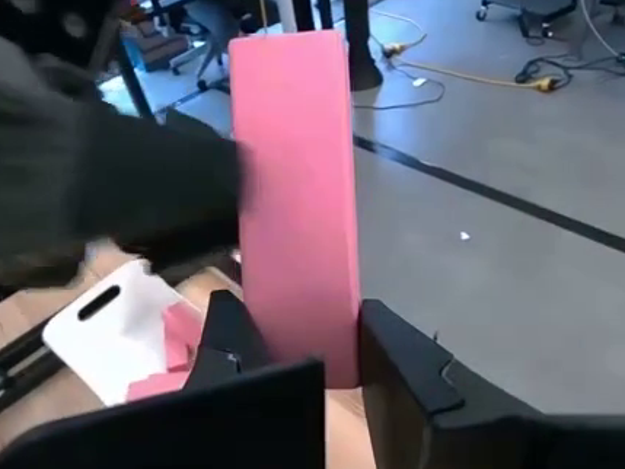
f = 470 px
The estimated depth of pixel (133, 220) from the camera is 9.3 centimeters.
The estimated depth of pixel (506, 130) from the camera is 230.0 centimeters.
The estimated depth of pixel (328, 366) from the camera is 10.1 centimeters.
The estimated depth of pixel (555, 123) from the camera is 229.0 centimeters.
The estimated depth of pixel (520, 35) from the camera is 302.1 centimeters.
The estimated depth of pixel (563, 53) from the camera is 276.7 centimeters.
